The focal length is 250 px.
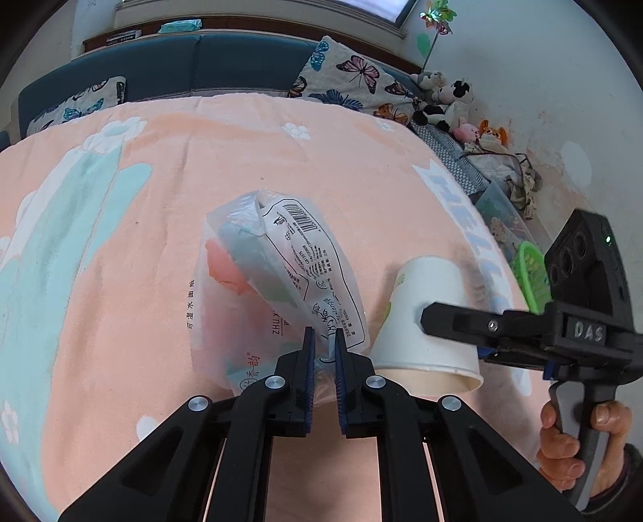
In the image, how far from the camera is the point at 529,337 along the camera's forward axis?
0.295 feet

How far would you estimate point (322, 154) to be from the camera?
0.908ft

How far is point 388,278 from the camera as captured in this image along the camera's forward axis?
0.209 metres

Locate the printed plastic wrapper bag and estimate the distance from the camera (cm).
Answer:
[277, 289], 12.1 cm

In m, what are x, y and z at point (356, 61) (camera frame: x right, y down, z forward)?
(0.151, -0.900, 0.759)

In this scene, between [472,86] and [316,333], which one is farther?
[472,86]

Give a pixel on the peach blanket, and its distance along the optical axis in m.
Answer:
(201, 160), 0.208 m

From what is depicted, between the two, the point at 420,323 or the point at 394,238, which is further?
the point at 394,238

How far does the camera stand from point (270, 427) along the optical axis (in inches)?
2.53

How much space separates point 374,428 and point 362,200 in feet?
0.745

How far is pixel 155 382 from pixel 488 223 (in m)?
1.021

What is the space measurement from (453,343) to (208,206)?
0.662ft

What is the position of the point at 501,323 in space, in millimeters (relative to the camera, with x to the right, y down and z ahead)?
(94, 26, 102)

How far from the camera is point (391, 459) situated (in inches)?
1.83

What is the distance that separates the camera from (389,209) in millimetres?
260

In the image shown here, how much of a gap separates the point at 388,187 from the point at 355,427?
0.909 ft

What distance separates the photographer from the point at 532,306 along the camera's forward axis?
0.268m

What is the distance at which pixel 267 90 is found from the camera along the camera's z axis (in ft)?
2.752

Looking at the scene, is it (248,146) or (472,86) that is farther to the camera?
(472,86)
